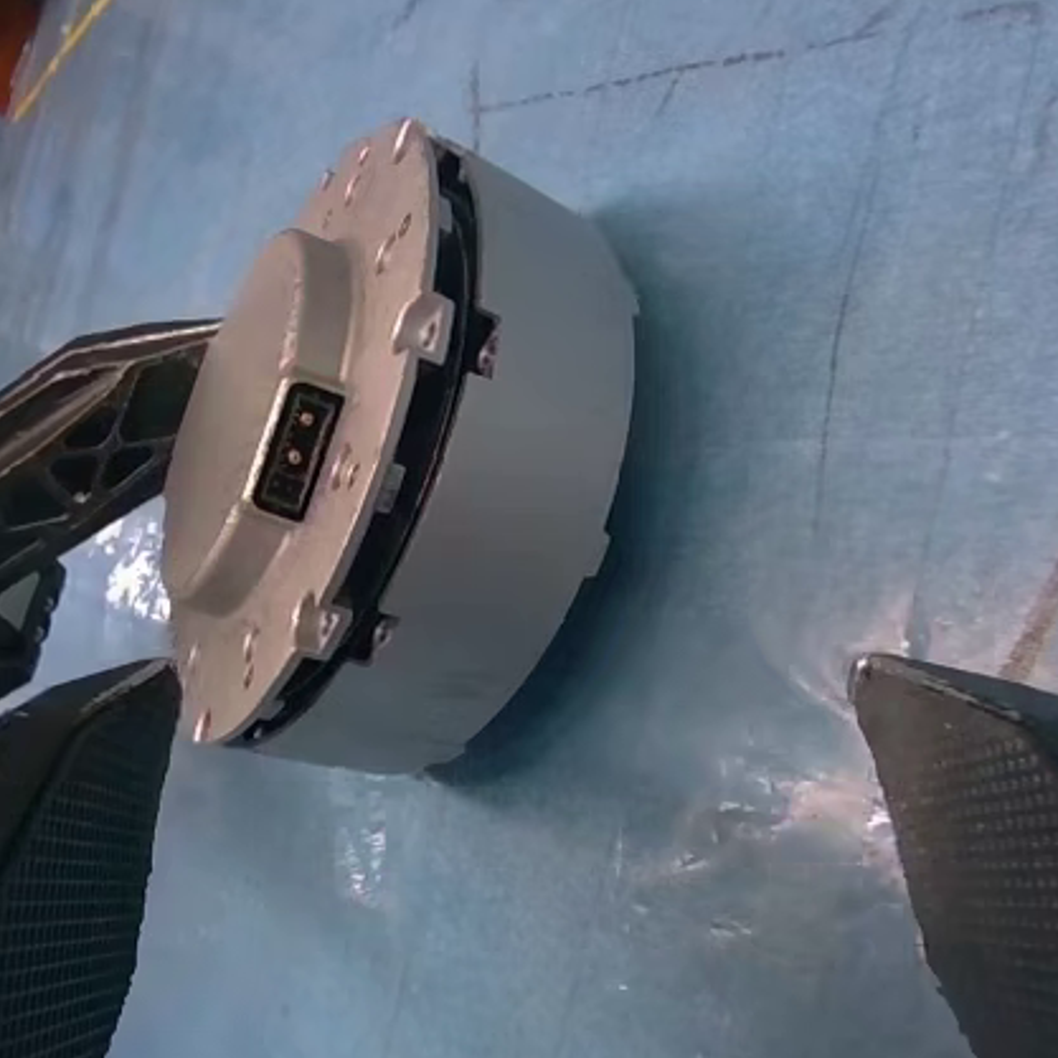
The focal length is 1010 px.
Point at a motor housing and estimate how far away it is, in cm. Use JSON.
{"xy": [506, 475], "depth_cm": 11.6}
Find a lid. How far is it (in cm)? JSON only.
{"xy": [303, 450], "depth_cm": 12.3}
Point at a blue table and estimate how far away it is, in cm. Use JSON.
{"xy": [825, 275], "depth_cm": 12.1}
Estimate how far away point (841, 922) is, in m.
0.103
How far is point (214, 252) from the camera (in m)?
0.314
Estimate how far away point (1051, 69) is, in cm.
10.3
